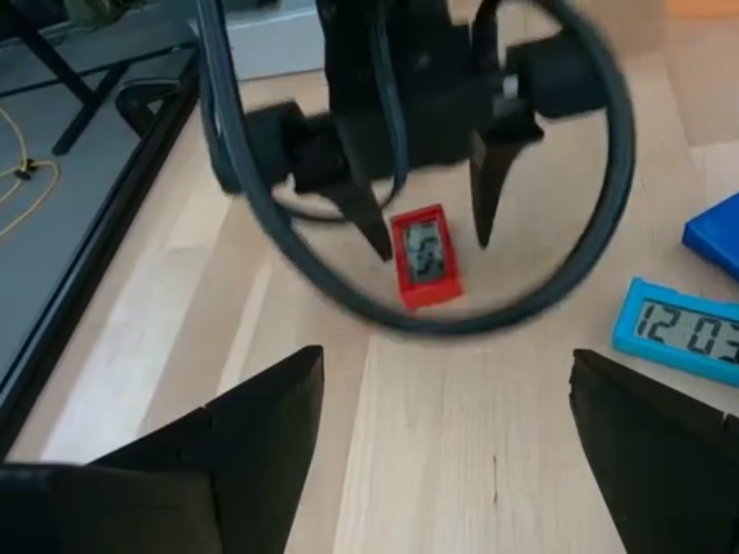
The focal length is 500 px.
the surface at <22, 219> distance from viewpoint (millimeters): 2315
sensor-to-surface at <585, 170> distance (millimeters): 306
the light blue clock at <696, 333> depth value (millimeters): 216
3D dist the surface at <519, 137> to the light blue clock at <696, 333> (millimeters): 120
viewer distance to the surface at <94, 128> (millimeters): 2609
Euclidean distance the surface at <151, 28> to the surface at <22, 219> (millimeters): 1551
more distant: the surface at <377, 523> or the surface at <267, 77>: surface at <267, 77>
